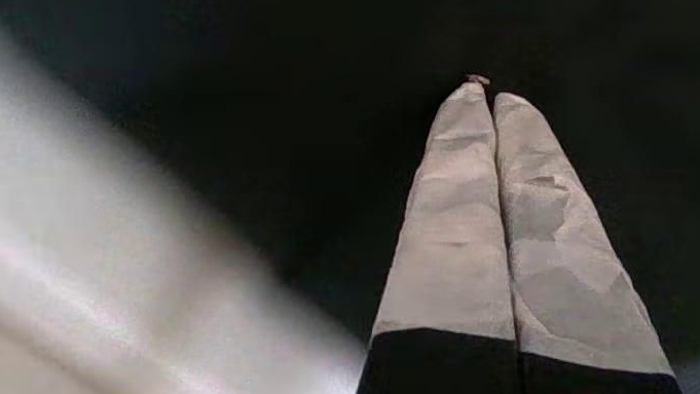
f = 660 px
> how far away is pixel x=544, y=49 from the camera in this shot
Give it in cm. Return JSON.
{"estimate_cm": 16.8}
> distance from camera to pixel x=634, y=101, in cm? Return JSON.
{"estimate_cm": 17.3}
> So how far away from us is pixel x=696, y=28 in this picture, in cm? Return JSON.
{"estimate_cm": 16.4}
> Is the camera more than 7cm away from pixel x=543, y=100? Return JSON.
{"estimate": true}
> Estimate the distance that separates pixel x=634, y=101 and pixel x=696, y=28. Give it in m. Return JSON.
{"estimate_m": 0.025}
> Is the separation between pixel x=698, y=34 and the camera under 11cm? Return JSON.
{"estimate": false}
